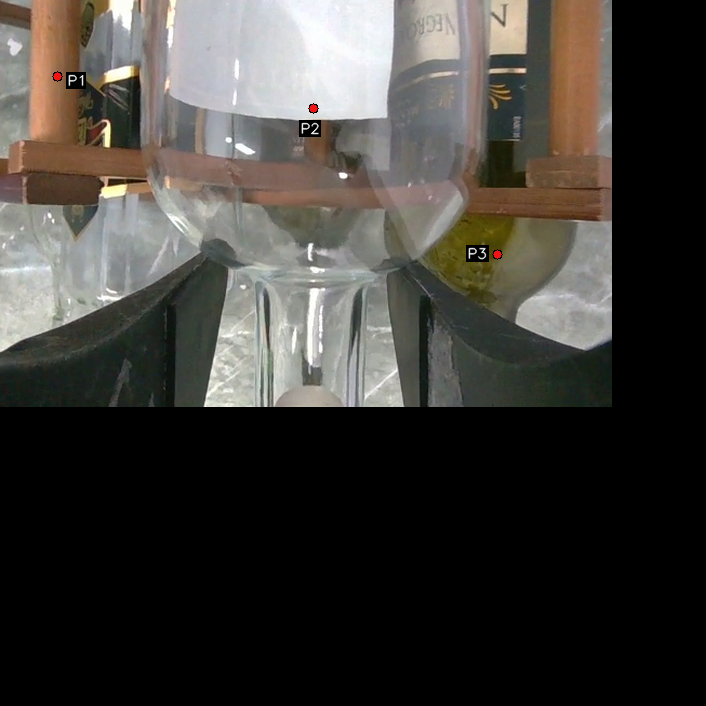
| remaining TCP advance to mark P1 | 3.0 cm. |
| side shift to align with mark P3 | 7.7 cm to the right. |
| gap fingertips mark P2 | 6.2 cm. |
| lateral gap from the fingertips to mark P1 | 7.0 cm to the left. |
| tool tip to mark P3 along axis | 2.8 cm. |
